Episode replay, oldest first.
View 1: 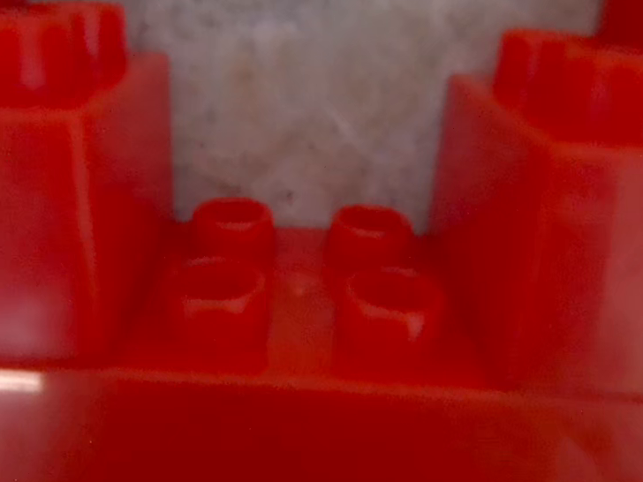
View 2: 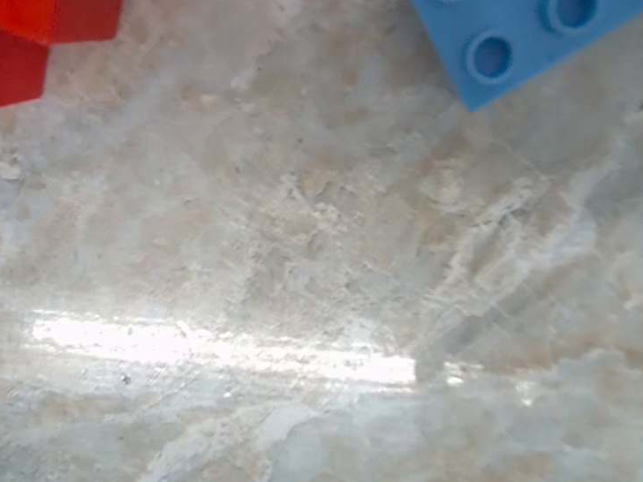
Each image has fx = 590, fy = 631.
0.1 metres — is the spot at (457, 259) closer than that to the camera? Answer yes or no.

no

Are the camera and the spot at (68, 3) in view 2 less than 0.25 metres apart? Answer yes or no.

yes

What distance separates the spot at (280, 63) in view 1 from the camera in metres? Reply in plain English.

The depth is 0.071 metres.

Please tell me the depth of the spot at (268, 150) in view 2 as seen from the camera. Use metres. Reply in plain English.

0.148 metres.

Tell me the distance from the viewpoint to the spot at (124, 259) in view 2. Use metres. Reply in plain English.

The camera is 0.162 metres from the spot at (124, 259) in view 2.

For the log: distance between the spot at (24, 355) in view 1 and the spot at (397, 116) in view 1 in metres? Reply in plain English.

That's roughly 0.048 metres.

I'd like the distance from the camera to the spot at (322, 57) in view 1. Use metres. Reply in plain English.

It's roughly 0.071 metres from the lens.

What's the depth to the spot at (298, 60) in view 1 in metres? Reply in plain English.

0.071 metres or so.

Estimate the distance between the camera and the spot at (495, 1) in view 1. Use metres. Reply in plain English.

I'd estimate 0.069 metres.

